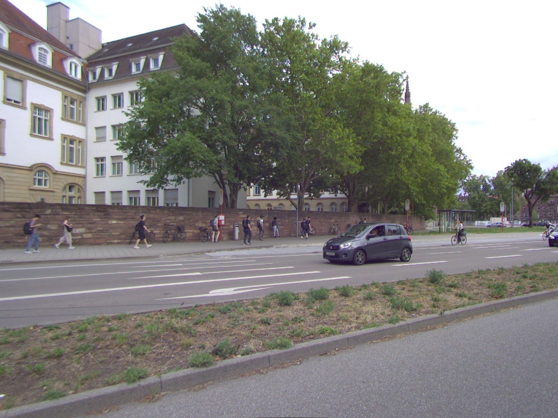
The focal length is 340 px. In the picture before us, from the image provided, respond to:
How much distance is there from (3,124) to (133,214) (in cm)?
1908

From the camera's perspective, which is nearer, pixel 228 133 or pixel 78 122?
pixel 228 133

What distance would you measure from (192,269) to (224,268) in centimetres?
94

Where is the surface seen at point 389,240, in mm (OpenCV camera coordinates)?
(4211, 1147, 12948)

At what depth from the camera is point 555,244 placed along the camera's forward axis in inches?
794

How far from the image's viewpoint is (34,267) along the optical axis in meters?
11.2

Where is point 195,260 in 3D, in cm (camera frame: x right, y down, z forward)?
(-315, 187, 1302)

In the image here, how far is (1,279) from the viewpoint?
28.4 feet

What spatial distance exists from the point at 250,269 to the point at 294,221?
64.4 ft

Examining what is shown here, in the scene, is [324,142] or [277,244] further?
[324,142]

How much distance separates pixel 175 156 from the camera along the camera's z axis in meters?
22.1

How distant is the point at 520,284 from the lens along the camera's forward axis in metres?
6.61

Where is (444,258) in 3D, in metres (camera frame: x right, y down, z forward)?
(6.38, 1.83, 13.01)

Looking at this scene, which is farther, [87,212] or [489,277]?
[87,212]

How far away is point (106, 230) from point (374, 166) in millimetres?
24990

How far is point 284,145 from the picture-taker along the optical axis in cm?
2411

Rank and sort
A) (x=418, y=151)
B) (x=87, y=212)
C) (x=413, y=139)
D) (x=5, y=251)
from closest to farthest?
(x=5, y=251)
(x=87, y=212)
(x=413, y=139)
(x=418, y=151)

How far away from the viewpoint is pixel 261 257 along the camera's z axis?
562 inches

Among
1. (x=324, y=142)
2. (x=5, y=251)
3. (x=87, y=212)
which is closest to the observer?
(x=5, y=251)

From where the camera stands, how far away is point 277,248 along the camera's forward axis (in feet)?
64.4

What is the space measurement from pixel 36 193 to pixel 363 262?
33.1 meters

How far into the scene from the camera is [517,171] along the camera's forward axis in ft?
177

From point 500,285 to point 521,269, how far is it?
11.0 ft
